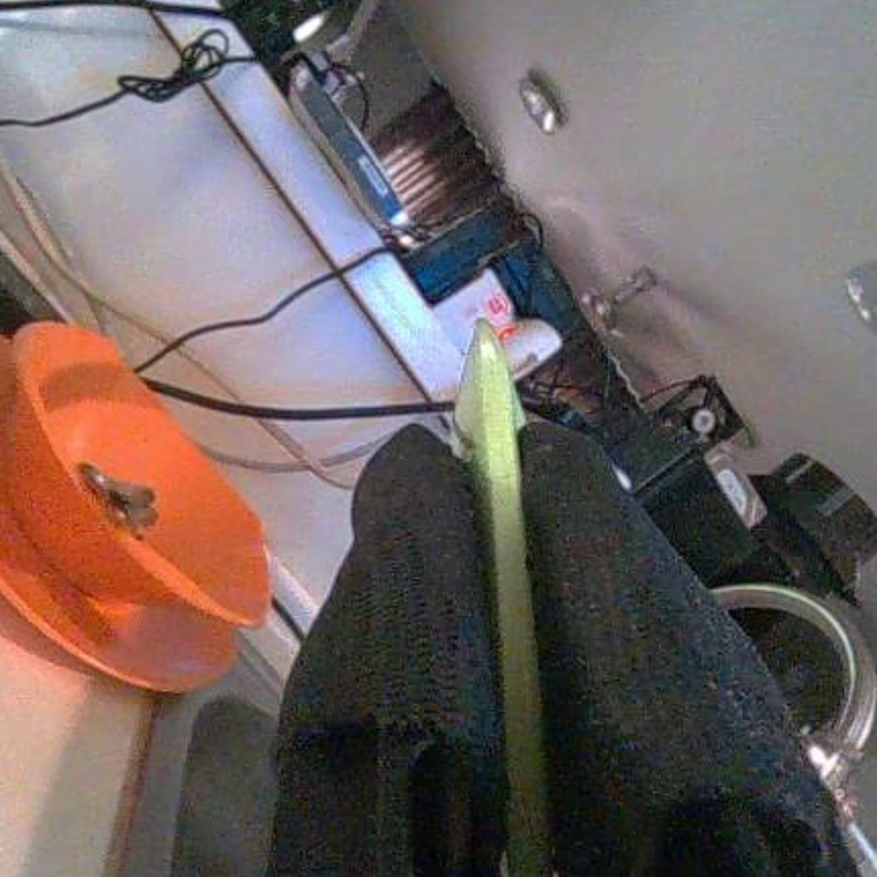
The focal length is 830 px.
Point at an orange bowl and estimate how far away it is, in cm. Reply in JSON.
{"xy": [84, 410], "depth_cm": 43.9}
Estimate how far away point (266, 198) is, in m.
0.544
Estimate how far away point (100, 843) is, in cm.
30.0
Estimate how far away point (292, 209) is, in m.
0.548
